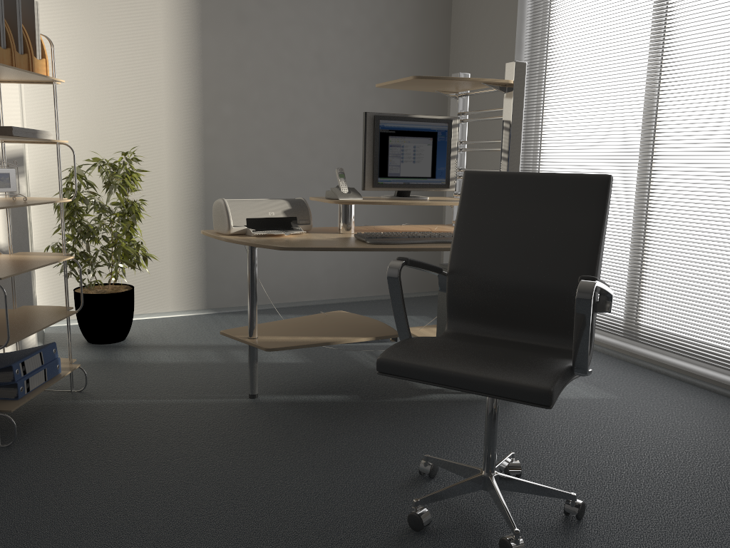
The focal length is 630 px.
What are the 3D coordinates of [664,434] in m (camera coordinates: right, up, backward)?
(1.23, -0.66, -2.59)

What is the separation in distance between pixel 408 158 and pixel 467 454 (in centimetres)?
149

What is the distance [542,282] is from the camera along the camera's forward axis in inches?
78.2

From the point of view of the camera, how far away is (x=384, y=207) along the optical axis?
4958 mm

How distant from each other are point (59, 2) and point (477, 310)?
3.26 meters

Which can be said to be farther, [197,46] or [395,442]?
[197,46]

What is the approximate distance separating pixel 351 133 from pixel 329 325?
209 cm

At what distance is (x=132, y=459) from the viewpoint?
2.26m

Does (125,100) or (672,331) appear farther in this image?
(125,100)

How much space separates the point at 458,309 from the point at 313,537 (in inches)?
33.8

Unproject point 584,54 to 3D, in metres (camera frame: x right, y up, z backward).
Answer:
(1.39, 1.39, -4.00)

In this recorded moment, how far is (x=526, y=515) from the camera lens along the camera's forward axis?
196 cm

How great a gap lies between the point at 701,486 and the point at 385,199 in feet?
5.95

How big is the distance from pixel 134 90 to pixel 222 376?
2035mm

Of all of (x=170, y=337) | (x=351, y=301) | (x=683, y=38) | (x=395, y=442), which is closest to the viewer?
(x=395, y=442)

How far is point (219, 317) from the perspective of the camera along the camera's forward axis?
4.34m

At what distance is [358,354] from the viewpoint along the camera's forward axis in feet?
11.8

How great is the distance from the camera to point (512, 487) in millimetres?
1960

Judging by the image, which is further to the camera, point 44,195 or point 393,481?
point 44,195

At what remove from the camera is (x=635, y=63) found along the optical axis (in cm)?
365

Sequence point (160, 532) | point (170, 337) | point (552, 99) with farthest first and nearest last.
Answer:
point (552, 99)
point (170, 337)
point (160, 532)

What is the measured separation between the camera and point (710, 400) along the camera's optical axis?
2.98 metres

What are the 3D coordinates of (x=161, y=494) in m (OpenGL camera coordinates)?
(-0.65, -0.71, -2.03)
